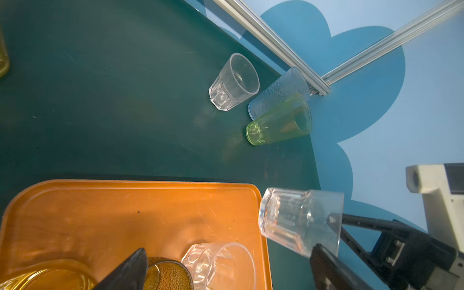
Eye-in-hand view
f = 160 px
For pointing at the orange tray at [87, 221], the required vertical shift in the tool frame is down.
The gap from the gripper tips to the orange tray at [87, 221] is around 198 mm.
